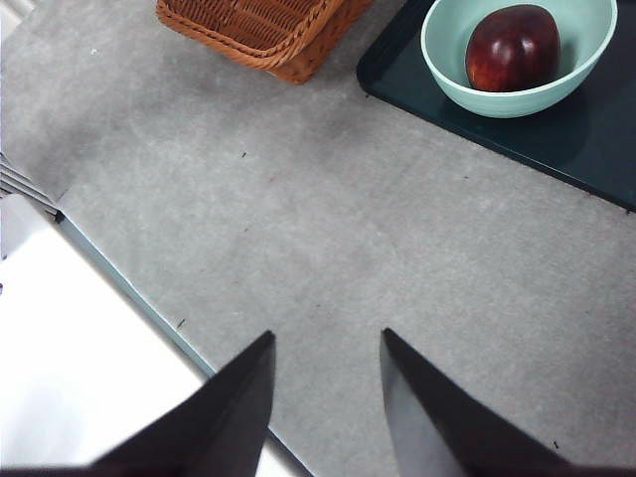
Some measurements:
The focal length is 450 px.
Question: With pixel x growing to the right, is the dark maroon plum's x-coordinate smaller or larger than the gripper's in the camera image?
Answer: larger

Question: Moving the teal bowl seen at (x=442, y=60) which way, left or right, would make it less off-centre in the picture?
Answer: left

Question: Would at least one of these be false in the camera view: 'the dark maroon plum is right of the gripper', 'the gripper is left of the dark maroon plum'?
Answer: no

